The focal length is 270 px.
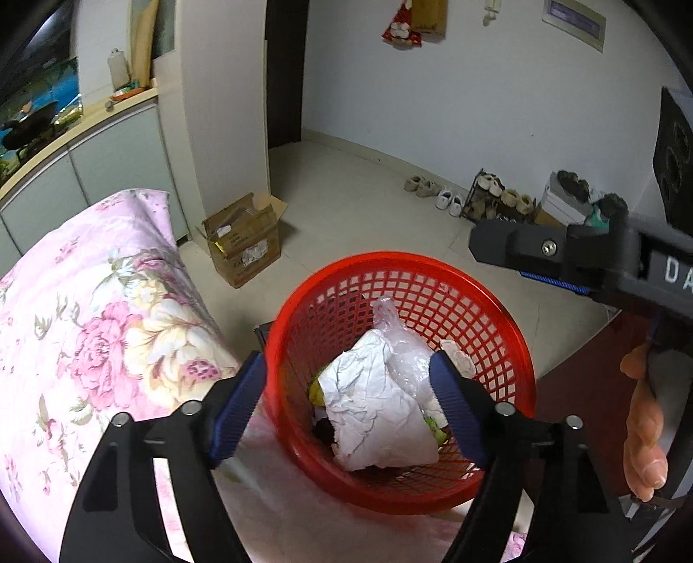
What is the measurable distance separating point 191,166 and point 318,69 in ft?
5.130

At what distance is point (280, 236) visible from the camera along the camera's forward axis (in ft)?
4.013

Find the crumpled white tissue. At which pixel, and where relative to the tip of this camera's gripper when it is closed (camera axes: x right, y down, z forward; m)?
(373,403), offset (0.021, 0.053, 0.058)

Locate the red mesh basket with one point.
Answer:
(511, 347)

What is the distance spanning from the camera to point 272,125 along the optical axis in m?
1.776

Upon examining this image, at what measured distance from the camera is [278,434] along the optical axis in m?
0.129

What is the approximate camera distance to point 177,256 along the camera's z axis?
260 mm

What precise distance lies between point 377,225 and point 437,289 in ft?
3.789

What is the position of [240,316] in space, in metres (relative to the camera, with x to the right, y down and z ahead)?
(-0.392, 0.106, 0.936)

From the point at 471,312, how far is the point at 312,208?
1.281 meters

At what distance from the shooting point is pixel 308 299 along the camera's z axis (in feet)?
0.642

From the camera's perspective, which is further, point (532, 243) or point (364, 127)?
point (364, 127)

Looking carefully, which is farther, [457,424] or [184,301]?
[184,301]

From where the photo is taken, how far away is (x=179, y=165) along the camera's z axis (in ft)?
2.550

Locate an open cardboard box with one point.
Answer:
(243, 251)

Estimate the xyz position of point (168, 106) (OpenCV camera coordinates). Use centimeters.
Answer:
(-59.9, -61.1, 59.2)

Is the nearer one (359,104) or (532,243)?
(532,243)

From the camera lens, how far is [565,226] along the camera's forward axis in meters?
1.094

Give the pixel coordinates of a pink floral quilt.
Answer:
(87, 329)

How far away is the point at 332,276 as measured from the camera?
0.692ft

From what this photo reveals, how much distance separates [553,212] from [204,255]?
1827 millimetres
